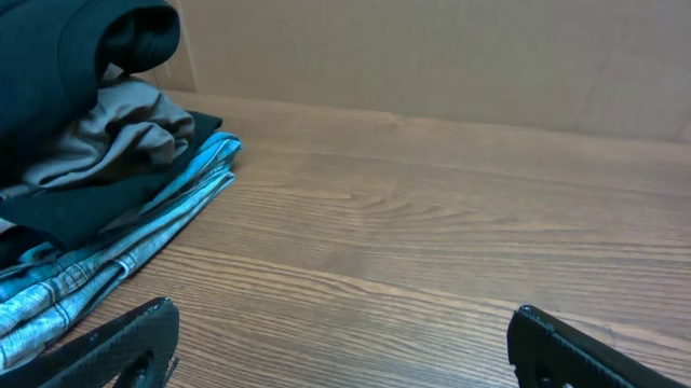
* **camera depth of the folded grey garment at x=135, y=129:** 0.276 metres
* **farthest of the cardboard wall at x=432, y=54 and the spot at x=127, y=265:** the cardboard wall at x=432, y=54
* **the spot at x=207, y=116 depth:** 0.406 metres
